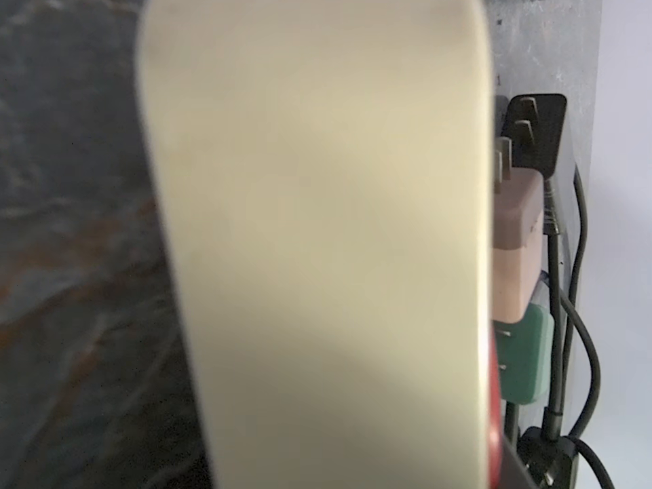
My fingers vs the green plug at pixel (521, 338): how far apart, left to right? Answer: For the fingers to line up with the green plug at pixel (521, 338), the hand should shift 6.4 cm to the right.
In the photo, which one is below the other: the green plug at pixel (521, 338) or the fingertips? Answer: In the photo, the fingertips are below the green plug at pixel (521, 338).
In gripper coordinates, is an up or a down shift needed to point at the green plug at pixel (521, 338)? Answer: In the gripper frame, pointing straight at the green plug at pixel (521, 338) requires the gripper to move down.
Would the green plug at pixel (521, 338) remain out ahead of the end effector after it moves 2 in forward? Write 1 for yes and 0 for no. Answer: 1
